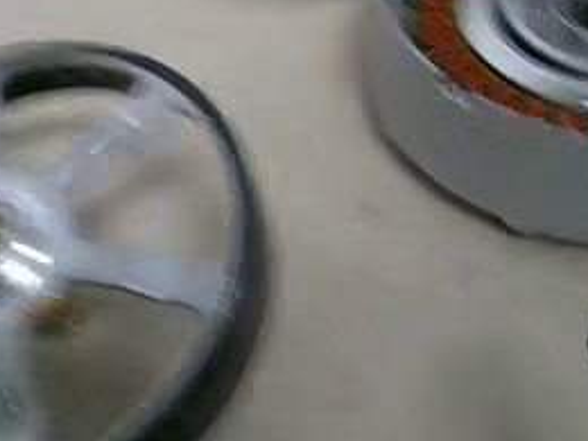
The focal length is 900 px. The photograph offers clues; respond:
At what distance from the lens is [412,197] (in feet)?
0.566

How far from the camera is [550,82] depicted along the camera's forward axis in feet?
0.531

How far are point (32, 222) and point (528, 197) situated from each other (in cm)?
8.3

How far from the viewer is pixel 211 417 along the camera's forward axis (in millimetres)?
122

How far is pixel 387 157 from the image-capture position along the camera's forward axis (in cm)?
18.0

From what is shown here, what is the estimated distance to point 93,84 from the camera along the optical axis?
0.153 meters

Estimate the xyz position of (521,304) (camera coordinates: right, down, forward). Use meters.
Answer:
(0.038, 0.014, 0.155)

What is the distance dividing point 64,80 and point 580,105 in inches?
3.47

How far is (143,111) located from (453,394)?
0.065 metres

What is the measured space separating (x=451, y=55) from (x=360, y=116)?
25 mm

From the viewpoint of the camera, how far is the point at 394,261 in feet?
0.529

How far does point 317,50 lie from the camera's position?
0.201m

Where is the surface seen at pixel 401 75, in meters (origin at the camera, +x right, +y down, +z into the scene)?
(0.019, -0.026, 0.167)

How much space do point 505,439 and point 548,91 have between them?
62 millimetres

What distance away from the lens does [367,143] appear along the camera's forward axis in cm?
18.2

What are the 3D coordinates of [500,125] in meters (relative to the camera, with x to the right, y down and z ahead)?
(0.034, -0.016, 0.152)

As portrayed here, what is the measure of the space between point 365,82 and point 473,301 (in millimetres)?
61

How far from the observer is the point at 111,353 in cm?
14.7
